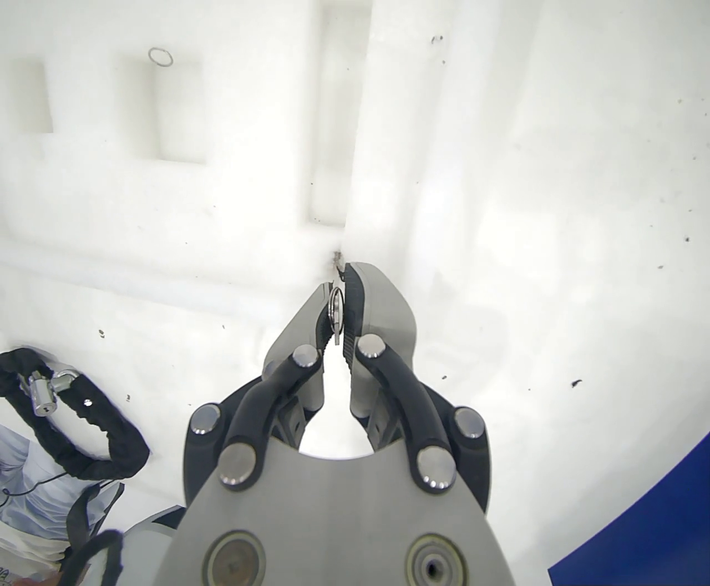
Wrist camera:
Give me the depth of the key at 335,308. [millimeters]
111 millimeters
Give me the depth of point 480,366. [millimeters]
187 millimeters
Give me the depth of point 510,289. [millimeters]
162 millimeters
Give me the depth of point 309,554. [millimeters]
46 millimeters
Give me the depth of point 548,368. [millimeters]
178 millimeters
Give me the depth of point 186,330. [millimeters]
218 millimeters
